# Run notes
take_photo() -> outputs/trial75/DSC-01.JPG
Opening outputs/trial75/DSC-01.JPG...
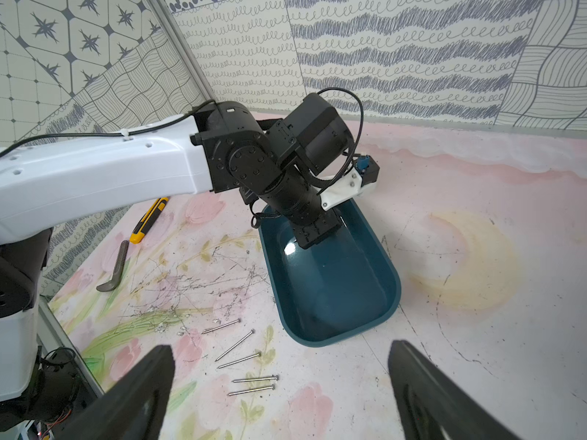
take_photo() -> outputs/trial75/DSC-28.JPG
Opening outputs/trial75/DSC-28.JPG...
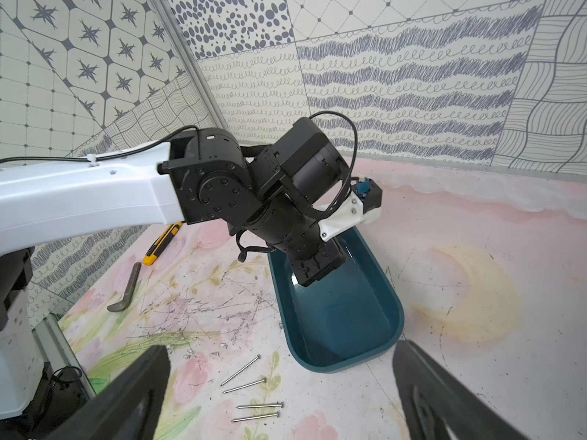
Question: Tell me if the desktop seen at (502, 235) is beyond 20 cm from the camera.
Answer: yes

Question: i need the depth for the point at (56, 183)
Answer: About 18.0 cm.

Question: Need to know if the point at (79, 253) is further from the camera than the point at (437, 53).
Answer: yes

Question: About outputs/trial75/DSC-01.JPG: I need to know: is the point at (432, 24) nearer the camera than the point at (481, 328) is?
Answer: no

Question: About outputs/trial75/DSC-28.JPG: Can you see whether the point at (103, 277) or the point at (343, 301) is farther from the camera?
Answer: The point at (103, 277) lies farther out.

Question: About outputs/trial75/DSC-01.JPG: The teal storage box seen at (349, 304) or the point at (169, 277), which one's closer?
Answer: The teal storage box seen at (349, 304) is closer.

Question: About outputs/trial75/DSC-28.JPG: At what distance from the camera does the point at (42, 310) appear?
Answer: Looks like 59.2 cm.

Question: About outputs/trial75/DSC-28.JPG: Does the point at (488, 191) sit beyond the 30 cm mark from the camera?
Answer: yes

